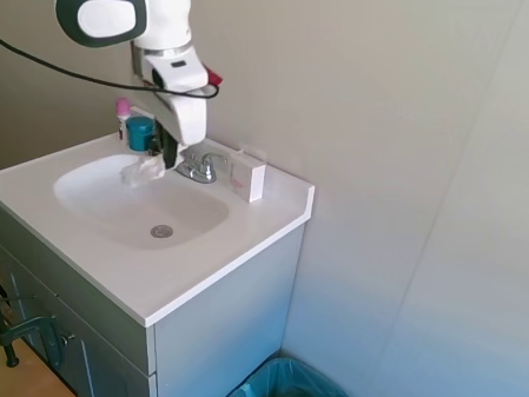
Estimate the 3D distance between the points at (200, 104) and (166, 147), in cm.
13.8
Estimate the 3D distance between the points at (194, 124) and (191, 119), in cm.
1.0
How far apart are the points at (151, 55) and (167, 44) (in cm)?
2.8
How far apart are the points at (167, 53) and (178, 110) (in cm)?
7.9
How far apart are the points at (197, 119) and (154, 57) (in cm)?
10.2
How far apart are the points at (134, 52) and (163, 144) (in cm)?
16.3
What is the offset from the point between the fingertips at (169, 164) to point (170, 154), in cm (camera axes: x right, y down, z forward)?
0.4, -1.2, -2.6
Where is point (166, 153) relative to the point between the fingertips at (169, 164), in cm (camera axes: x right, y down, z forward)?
-0.1, -1.3, -3.3
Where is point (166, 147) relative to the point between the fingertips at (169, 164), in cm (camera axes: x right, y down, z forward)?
0.0, -2.1, -4.3
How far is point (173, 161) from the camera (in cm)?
80.7
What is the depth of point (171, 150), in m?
0.782
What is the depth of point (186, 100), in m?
0.644
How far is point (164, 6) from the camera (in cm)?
59.7
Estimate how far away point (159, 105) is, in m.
0.711
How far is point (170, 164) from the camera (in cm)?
80.7
